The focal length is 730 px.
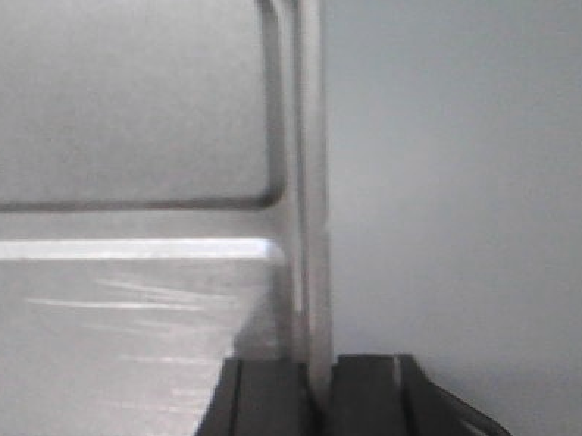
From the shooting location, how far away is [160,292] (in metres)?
0.131

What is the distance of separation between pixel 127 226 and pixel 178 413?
3.9 cm

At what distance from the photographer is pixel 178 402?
0.140 m

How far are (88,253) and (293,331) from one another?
0.128 feet

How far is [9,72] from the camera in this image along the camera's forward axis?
0.121 metres

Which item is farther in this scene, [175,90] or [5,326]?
[5,326]

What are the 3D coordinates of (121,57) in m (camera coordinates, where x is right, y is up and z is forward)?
(-0.027, 0.026, 0.117)

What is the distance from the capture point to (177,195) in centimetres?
12.3

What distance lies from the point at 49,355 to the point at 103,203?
35mm

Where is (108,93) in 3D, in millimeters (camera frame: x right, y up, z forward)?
(-30, 20, 118)

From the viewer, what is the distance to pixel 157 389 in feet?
0.457

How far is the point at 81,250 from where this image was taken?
0.130m

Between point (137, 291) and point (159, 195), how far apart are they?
1.9cm

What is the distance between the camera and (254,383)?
103mm

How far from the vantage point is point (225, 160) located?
11.9 cm

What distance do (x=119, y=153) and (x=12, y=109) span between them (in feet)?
0.063

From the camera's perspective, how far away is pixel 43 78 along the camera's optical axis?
0.392 feet

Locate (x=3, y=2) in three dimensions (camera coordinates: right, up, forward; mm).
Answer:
(-45, 34, 117)

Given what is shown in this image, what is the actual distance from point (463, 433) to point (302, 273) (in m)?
0.039
